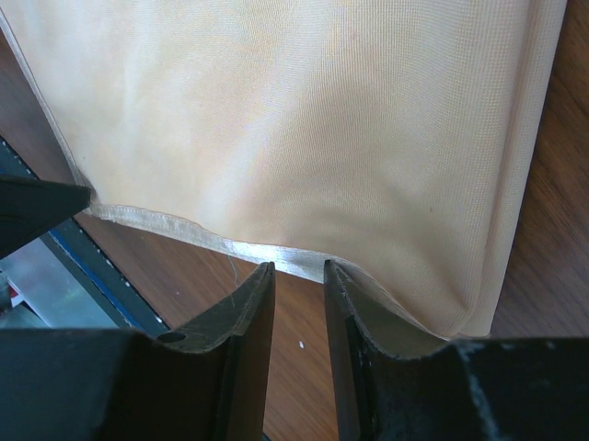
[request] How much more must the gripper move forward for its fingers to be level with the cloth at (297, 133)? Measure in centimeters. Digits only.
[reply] 2.1
